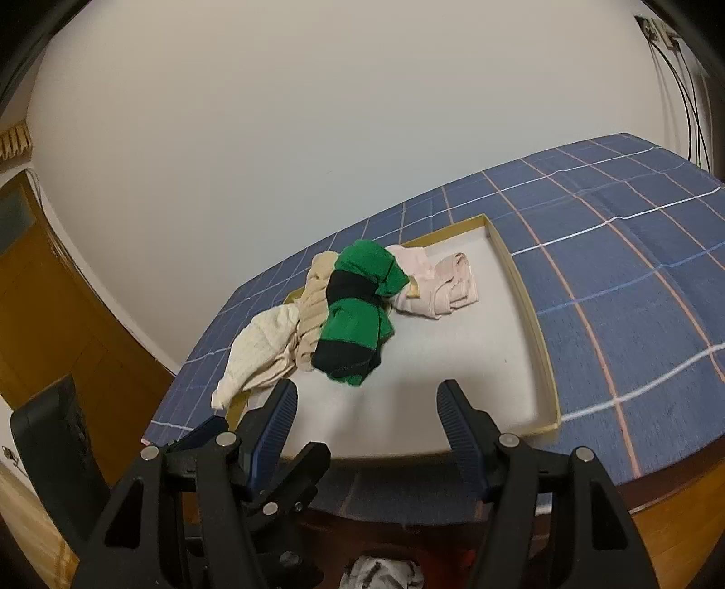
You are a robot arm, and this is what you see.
The camera's distance to the spot at (522, 504) comes out to 1.9 inches.
Looking at the spot at (337, 65) and the spot at (488, 445), the one further back is the spot at (337, 65).
The estimated depth of the spot at (162, 360) from the camera is 50.6 inches.
